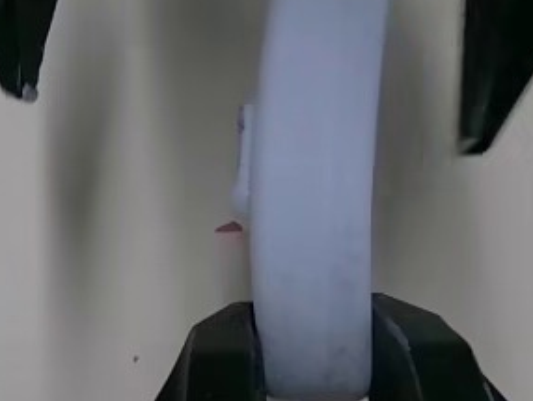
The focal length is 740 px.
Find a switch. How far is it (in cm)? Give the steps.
Pixel: (312, 219)
Endpoints: (251, 154), (374, 161)
Span in pixels = √((374 − 251)² + (161 − 154)²) = 123 px
True span ≈ 1.3 cm
Distance from the camera = focal length × true span ÷ span in pixels = 740 × 1.3 ÷ 123 = 7.8 cm
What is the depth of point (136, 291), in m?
0.15
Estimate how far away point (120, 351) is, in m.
0.15
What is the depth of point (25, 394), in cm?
14.0
